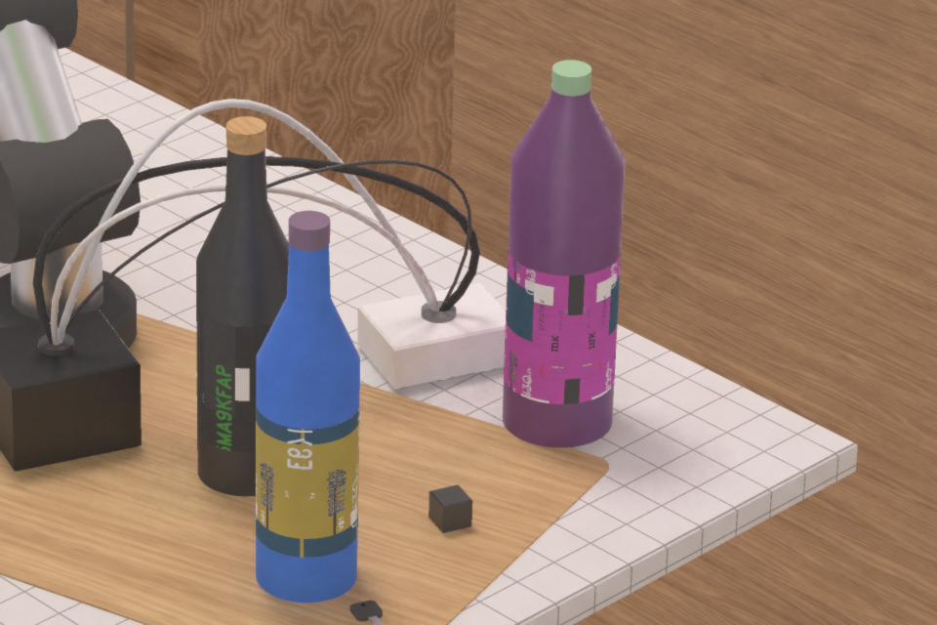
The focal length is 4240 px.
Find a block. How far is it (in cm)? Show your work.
Position in the image: (450, 509)
Edge pixels: (429, 513), (472, 503)
Span in pixels = √((472 − 429)² + (513 − 503)²) = 44 px
True span ≈ 3.5 cm
Depth = focal length × true span / span in pixels = 4240 × 3.5 / 44 = 337.3 cm
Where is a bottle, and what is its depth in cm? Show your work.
Position in the image: (563, 270)
Edge pixels: (557, 447), (571, 60)
Span in pixels = √((571 − 557)² + (447 − 60)²) = 387 px
True span ≈ 31.8 cm
Depth = focal length × true span / span in pixels = 4240 × 31.8 / 387 = 348.4 cm
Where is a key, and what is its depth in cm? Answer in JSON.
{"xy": [367, 611], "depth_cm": 313.1}
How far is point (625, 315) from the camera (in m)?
5.256
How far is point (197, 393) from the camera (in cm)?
326.1
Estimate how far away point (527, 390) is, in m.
3.332
